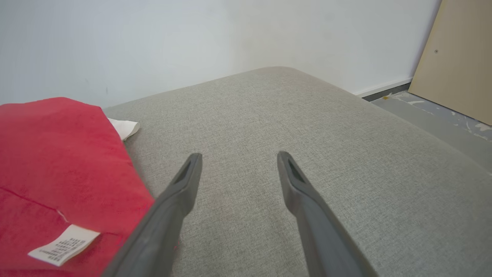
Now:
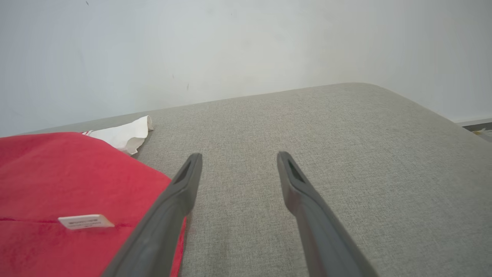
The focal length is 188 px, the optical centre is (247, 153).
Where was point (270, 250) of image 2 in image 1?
hidden
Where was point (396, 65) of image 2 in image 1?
[308, 46]
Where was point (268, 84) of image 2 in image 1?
[193, 75]
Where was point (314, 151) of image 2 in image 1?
[217, 132]
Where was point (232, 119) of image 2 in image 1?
[145, 114]
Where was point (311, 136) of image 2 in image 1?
[216, 120]
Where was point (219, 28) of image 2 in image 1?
[127, 22]
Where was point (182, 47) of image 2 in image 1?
[89, 45]
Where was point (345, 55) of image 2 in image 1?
[261, 42]
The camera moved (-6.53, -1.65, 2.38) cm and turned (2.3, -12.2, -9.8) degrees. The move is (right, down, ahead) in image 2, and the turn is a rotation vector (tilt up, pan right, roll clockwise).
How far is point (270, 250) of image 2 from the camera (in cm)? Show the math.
Same point in image 1: hidden, so can't triangulate
Depth ≈ 15.2 cm
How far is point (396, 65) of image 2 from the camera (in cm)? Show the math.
Same point in image 1: (308, 46)
Lens distortion: too large to triangulate
Depth ≈ 56.2 cm
